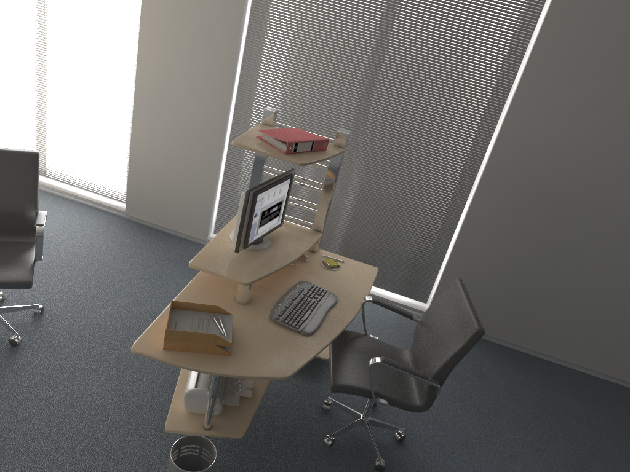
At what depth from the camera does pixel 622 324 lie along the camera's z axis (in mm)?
4209

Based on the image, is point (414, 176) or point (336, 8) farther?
point (414, 176)

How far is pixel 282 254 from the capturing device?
3.18 m

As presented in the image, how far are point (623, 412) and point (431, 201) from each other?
2.12 metres

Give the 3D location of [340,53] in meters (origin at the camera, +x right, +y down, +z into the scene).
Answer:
(0.19, -1.33, 3.96)

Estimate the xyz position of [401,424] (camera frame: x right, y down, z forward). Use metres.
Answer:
(0.55, 1.19, 3.45)

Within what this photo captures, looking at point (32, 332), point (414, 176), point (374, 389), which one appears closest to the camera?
point (374, 389)

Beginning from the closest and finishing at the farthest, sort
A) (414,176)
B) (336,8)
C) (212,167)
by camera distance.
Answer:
(336,8) → (414,176) → (212,167)

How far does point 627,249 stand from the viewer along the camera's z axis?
3972 mm

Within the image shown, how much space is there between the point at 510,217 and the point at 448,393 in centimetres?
138

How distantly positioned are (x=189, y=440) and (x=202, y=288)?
0.79 m

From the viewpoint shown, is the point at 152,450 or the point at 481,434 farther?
the point at 481,434

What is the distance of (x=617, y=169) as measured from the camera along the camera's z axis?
377 centimetres

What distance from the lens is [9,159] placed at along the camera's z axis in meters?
3.20

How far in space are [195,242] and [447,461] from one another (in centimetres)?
273

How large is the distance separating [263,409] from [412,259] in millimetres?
1846

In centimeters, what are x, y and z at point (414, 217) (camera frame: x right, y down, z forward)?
(79, -14, 434)

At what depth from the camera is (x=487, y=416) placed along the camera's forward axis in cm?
369

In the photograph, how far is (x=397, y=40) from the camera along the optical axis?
3.84m

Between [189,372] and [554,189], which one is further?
[554,189]

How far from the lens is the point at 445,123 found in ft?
13.1

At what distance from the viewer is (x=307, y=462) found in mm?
3024

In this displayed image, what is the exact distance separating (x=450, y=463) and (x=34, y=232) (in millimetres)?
2903
